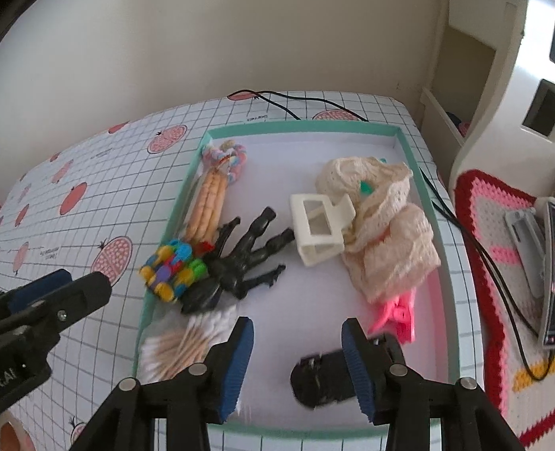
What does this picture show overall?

A tray with a coloured rim holds an assortment of small objects on a patterned surface, with black gripper fingers at the edges of the view.

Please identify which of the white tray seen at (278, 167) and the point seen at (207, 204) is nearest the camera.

The point seen at (207, 204) is closer.

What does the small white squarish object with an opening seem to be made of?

Hard plastic

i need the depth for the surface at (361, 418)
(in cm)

The camera is 12.2 centimeters from the surface at (361, 418).

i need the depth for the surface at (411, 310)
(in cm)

13.9 centimeters from the camera.

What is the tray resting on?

The tray is on a white surface patterned with small marks and reddish ovals.

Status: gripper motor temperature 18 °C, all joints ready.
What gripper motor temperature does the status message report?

The gripper motor temperature is reported as 18 °C.

